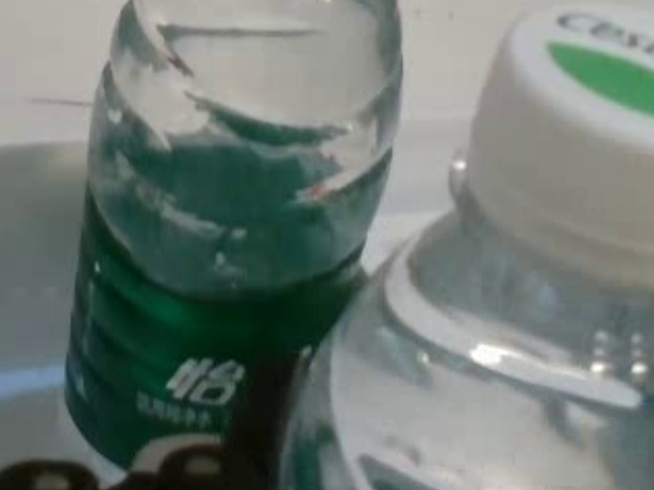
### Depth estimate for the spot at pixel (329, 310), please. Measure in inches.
10.0 in

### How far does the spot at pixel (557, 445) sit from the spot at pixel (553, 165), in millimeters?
32 mm

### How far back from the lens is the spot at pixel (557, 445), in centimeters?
14.3 cm

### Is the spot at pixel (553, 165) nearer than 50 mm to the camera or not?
no

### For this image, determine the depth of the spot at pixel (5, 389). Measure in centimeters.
33.0 cm

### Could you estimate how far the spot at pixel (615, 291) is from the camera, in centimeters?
14.0 cm

